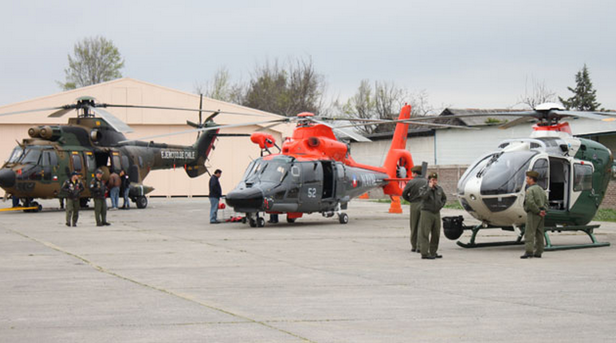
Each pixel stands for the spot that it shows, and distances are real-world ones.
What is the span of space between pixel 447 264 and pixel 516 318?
4878mm

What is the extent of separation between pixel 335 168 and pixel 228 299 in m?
13.5

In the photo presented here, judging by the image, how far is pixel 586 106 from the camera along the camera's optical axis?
65.2 metres

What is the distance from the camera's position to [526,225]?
1300cm

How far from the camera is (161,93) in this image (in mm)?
43750

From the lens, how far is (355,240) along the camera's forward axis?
1652 centimetres

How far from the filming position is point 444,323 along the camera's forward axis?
278 inches

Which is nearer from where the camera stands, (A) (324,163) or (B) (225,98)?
(A) (324,163)

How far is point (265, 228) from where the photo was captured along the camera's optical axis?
65.6 feet

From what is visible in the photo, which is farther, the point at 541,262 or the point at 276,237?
the point at 276,237

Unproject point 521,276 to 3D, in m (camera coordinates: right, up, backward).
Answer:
(3.04, -1.49, -10.55)

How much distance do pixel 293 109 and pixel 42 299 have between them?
60.1 metres

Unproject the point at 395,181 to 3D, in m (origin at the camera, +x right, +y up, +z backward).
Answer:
(2.90, -0.33, -24.53)

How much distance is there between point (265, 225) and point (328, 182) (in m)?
2.22

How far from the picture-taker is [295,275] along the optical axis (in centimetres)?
1062

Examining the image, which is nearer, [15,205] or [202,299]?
[202,299]

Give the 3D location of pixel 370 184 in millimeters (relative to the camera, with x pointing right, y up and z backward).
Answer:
(2009, -427, -23750)

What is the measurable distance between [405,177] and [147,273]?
15.2 meters

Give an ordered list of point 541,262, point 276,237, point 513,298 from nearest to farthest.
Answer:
point 513,298, point 541,262, point 276,237

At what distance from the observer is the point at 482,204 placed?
544 inches

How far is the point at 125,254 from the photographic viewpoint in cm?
1352

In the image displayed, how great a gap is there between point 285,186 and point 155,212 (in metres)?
9.28

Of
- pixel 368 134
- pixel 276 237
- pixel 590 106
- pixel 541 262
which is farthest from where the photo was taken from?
pixel 590 106
